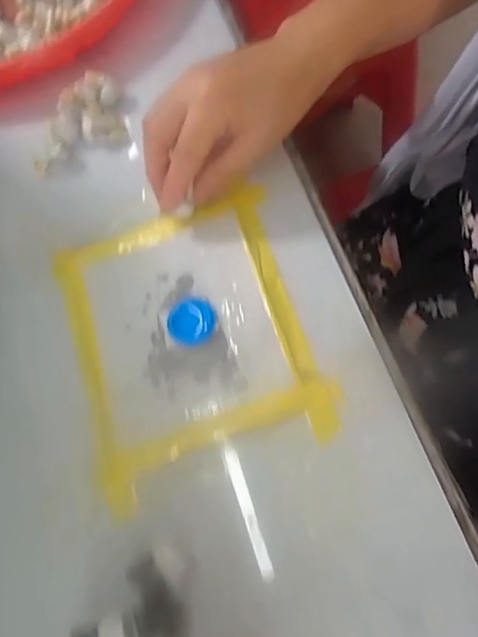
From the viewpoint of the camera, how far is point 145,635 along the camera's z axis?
25.8 cm

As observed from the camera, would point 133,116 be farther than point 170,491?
Yes

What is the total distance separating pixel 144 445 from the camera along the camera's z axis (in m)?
0.297

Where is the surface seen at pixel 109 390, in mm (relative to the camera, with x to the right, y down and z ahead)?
(-79, 42, 317)

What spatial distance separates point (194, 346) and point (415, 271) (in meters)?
0.192

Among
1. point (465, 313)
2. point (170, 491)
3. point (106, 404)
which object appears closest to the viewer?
point (170, 491)

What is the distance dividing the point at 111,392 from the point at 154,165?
0.143 metres

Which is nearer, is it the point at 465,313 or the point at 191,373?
the point at 191,373

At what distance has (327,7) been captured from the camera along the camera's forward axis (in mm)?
310

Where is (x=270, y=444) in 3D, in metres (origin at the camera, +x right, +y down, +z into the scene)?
(0.017, 0.068, 0.286)

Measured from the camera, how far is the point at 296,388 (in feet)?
0.948

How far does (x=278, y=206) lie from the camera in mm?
315

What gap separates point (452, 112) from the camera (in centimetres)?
32.2

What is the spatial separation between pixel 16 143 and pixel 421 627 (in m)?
0.377

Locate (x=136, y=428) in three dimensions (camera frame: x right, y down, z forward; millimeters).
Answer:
(-59, 62, 302)

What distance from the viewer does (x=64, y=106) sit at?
0.360 m

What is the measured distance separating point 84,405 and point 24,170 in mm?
171

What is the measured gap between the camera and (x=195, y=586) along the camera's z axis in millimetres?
264

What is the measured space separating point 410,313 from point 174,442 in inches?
8.23

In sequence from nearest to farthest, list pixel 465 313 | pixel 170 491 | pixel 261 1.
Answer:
pixel 170 491
pixel 465 313
pixel 261 1

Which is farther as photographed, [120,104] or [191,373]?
[120,104]

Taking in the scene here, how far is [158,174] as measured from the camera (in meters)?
0.318
